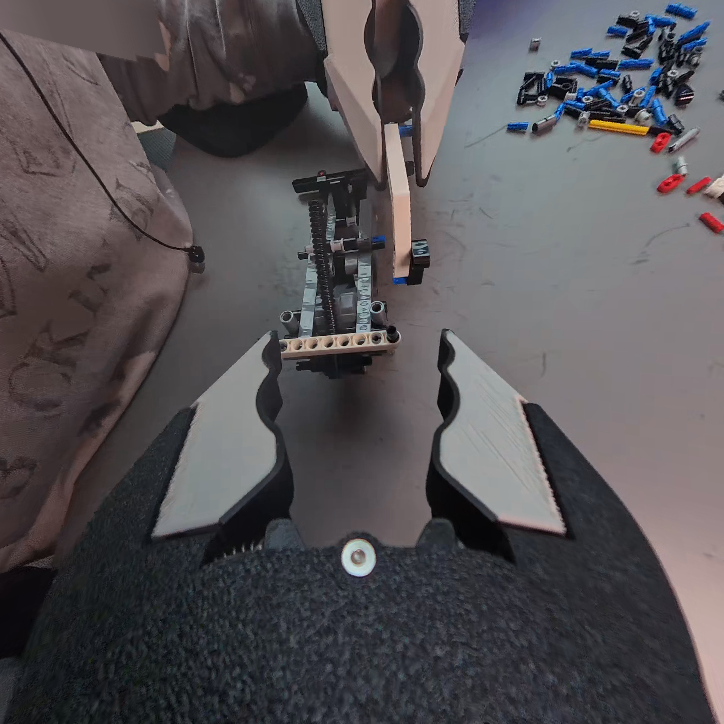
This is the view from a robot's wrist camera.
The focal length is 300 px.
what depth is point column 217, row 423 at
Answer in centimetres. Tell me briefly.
Approximately 8.3 centimeters.
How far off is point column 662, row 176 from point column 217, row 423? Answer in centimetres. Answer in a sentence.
I get 32.5 centimeters.
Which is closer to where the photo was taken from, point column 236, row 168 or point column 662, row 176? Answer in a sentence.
Point column 662, row 176 is nearer the lens.
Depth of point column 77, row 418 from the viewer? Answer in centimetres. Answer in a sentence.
Point column 77, row 418 sits about 20.5 centimeters away.
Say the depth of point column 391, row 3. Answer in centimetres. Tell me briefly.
Roughly 17.0 centimeters.
